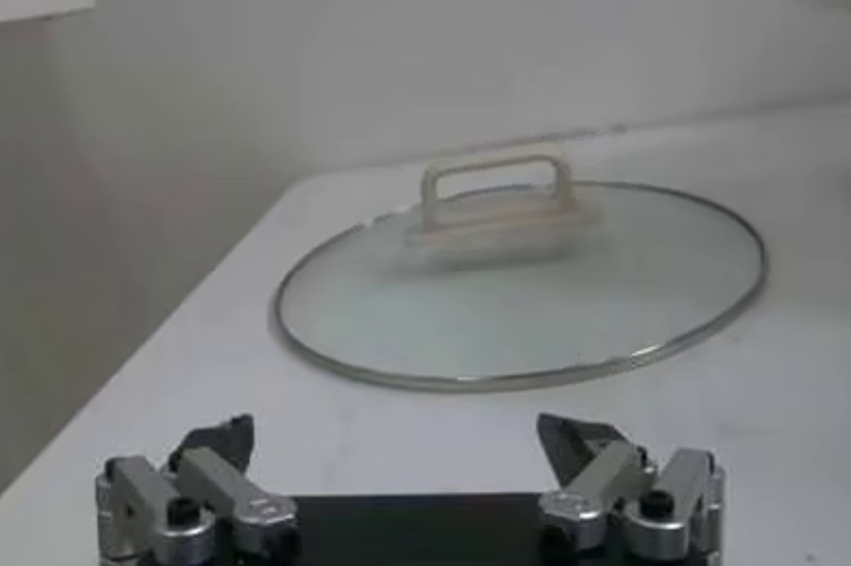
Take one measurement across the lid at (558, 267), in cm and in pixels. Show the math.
Real span ~ 28.2 cm
Opposite edges: (277, 300), (762, 244)
Span in the image = sqrt((762 - 277)**2 + (300 - 244)**2) = 488 px
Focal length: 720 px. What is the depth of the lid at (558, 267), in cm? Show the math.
Distance from the camera = focal length * real span / span in the image = 720 * 28.2 / 488 = 41.6 cm
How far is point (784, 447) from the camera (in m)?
0.247
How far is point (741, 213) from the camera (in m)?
0.444
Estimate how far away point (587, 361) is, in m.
0.320
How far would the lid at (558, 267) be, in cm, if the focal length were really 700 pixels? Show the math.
Distance from the camera = focal length * real span / span in the image = 700 * 28.2 / 488 = 40.5 cm
